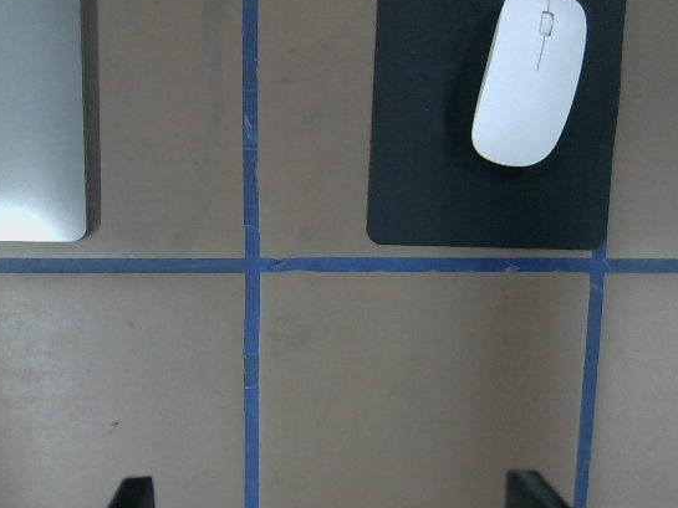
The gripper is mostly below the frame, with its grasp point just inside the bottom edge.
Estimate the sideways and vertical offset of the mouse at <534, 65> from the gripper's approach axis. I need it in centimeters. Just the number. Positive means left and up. [-14.3, 16.8]
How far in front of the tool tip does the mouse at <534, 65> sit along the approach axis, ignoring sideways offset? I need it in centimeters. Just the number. 22.0
